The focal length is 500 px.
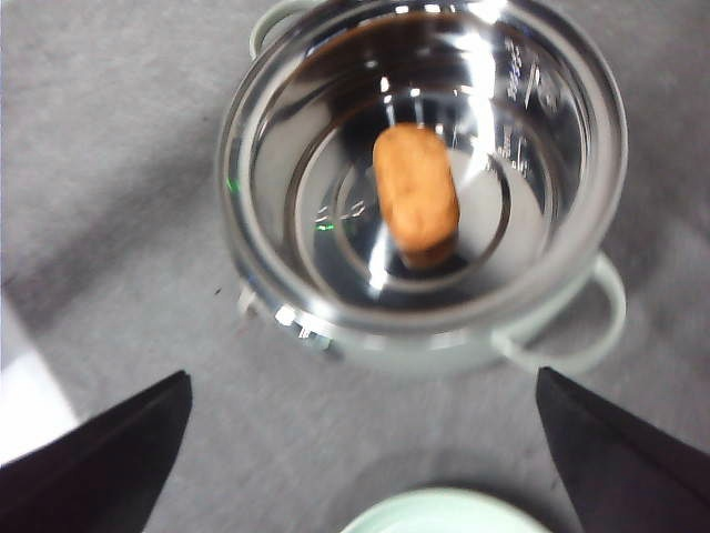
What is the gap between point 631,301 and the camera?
371 mm

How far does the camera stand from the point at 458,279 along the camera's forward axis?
0.363 metres

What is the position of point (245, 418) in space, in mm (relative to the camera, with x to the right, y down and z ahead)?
(-93, 120, 395)

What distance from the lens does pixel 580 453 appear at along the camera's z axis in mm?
102

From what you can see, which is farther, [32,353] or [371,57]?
[32,353]

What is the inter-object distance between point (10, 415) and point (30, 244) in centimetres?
15.9

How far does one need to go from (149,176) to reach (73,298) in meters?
0.131

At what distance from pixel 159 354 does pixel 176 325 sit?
1.08 inches

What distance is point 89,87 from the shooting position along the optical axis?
53.3cm

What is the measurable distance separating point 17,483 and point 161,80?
0.520m

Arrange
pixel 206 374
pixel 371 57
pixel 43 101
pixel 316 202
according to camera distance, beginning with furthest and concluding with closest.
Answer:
pixel 43 101 > pixel 206 374 > pixel 316 202 > pixel 371 57

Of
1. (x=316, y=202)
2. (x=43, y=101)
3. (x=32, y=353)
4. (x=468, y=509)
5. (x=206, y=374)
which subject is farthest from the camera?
(x=43, y=101)

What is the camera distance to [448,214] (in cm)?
32.3

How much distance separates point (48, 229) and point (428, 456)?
1.346 ft

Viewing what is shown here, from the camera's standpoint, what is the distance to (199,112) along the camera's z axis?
49.6 cm

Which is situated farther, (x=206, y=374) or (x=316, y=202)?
(x=206, y=374)

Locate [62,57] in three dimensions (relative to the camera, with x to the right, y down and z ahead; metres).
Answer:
(-0.333, -0.229, 0.555)

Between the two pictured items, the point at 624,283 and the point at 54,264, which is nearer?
the point at 624,283

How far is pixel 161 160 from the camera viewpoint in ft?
1.598

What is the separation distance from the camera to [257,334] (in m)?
0.415

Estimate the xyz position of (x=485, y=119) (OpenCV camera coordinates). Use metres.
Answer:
(0.085, -0.103, 0.356)

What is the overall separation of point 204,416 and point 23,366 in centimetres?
18.4

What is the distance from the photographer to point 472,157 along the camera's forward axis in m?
0.381
